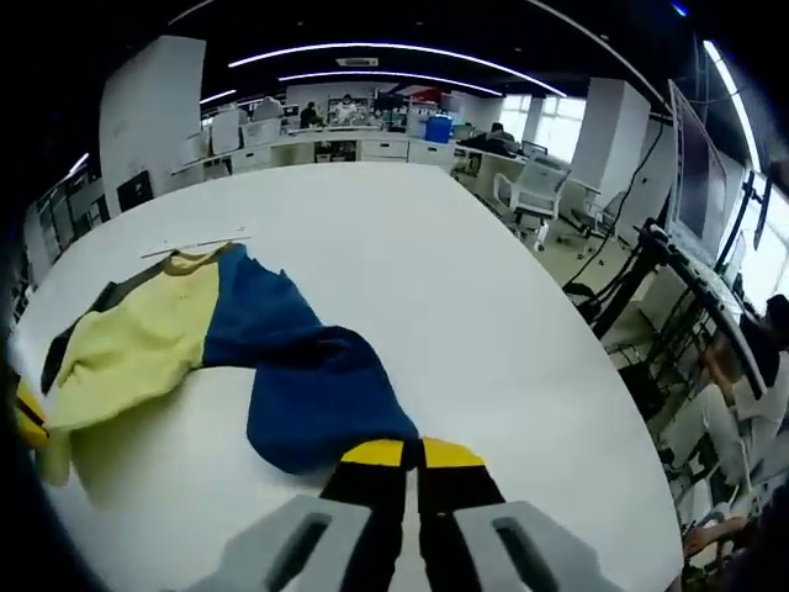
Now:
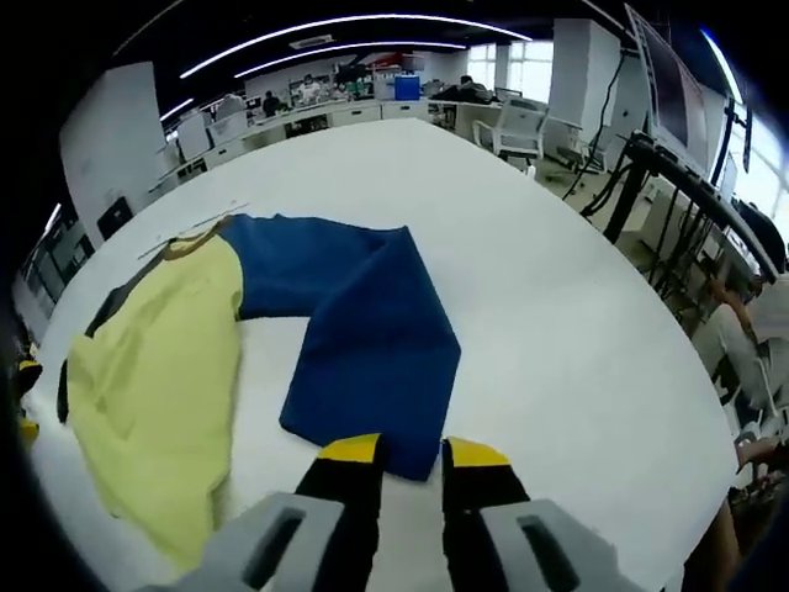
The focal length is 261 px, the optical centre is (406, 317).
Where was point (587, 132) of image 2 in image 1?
[604, 197]
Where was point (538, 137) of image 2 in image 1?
[555, 198]
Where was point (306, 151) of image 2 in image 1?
[325, 181]
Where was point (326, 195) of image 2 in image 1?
[327, 246]
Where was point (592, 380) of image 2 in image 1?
[538, 495]
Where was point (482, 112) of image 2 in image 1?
[506, 165]
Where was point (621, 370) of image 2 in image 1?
[573, 486]
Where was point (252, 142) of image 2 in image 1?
[280, 152]
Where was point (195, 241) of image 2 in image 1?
[195, 261]
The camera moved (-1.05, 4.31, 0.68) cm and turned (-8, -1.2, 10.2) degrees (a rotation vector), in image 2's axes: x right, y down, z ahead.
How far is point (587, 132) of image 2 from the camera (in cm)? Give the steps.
In image 1: (604, 197)
Lens distortion: too large to triangulate
Depth ≈ 214.3 cm
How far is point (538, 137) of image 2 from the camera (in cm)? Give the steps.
In image 1: (555, 198)
Lens distortion: too large to triangulate
Depth ≈ 163.1 cm
